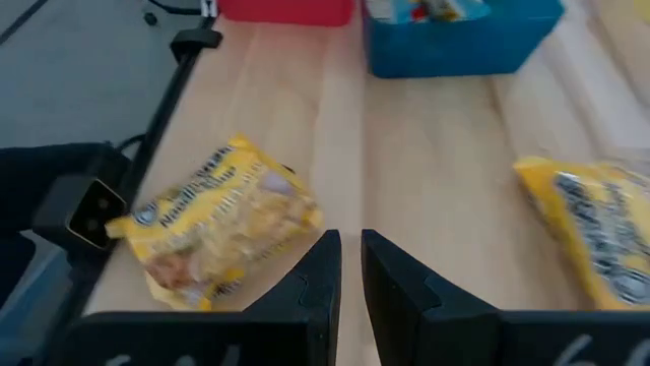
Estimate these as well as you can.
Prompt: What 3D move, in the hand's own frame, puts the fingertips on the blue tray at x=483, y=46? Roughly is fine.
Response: 151 mm right, 71 mm up and 264 mm forward

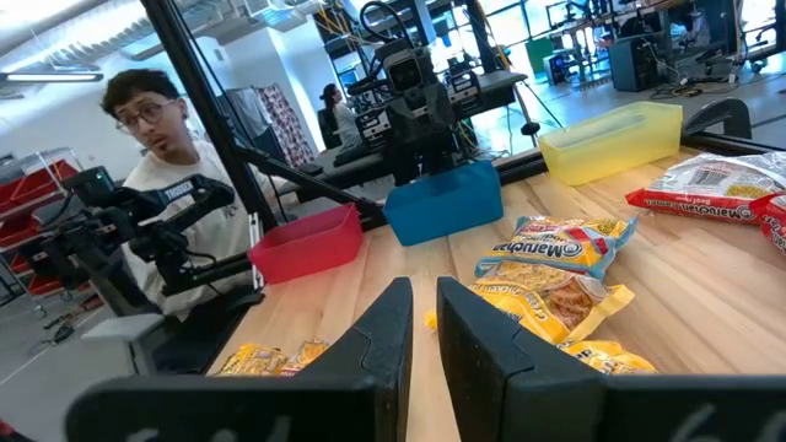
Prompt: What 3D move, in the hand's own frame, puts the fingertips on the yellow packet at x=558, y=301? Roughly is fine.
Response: 124 mm right, 114 mm down and 182 mm forward

